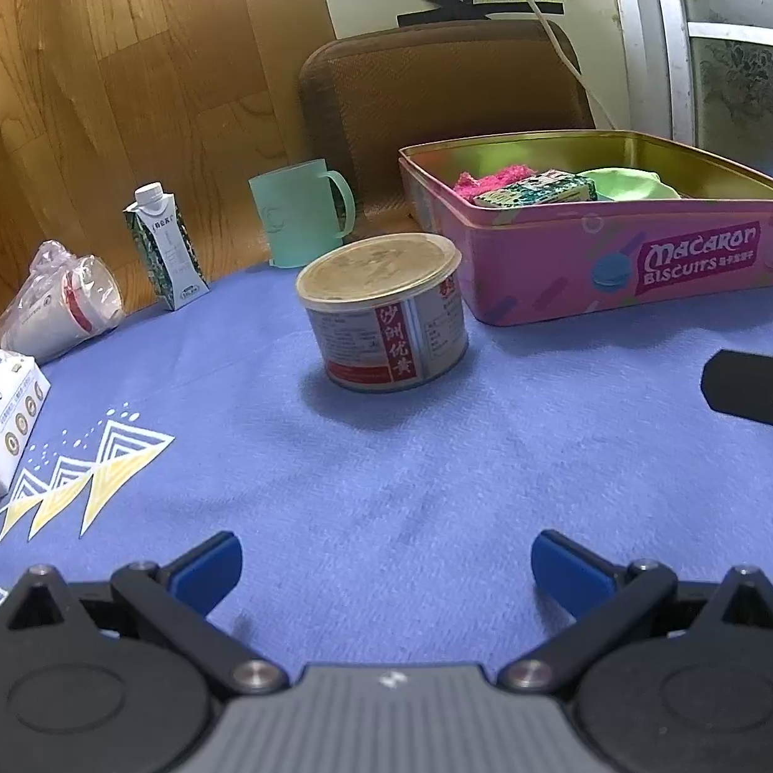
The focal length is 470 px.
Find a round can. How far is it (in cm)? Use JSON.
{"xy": [385, 312], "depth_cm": 20.5}
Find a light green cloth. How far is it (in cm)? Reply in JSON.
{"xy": [631, 184], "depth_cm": 30.5}
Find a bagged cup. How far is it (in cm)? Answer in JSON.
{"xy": [65, 299], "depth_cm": 38.0}
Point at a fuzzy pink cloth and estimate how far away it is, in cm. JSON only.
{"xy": [491, 181], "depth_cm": 32.7}
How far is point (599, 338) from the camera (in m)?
0.23
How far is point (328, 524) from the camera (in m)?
0.18
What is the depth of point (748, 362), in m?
0.10
